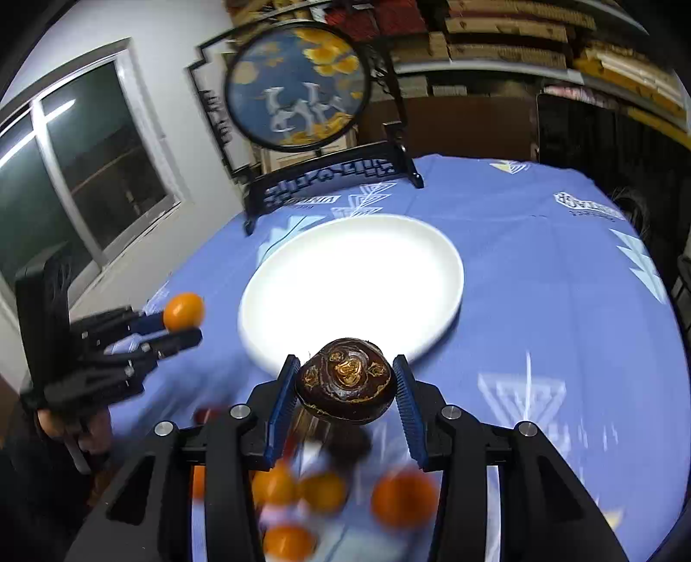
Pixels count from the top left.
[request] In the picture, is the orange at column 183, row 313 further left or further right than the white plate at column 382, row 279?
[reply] left
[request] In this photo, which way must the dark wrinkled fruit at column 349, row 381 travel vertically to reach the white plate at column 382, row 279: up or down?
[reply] up
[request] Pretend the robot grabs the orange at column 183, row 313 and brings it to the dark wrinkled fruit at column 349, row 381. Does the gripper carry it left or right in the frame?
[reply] right
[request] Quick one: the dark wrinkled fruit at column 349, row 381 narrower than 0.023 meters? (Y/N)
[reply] N
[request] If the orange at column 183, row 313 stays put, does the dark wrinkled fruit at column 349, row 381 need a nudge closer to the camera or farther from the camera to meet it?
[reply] farther
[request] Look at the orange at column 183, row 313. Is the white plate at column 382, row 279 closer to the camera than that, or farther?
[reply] farther
